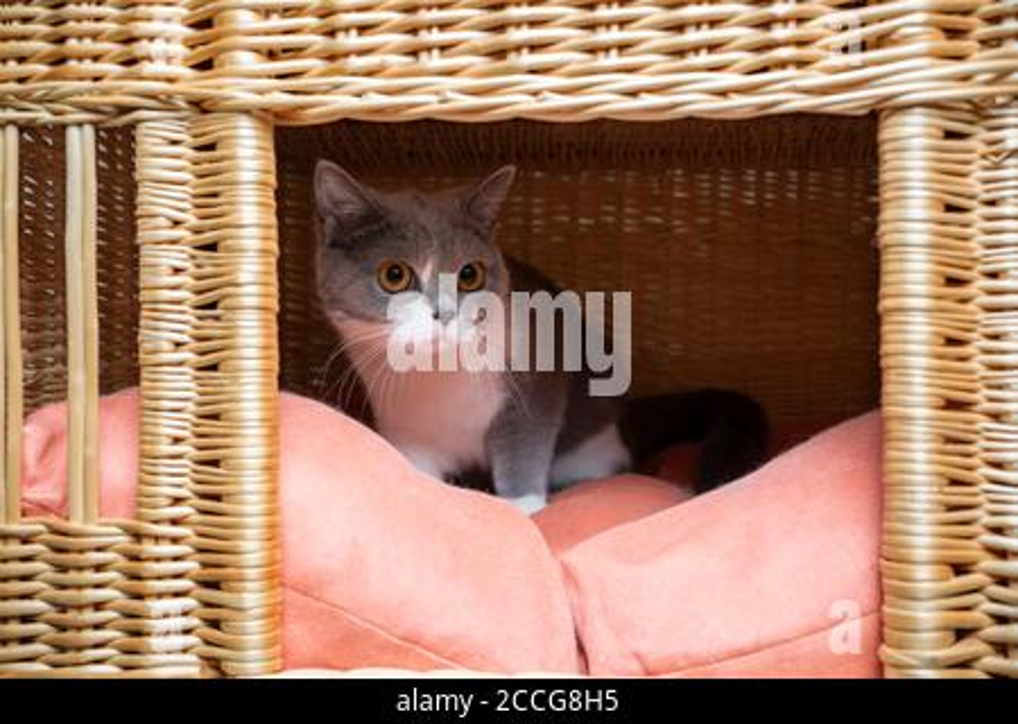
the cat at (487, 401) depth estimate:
87 centimeters
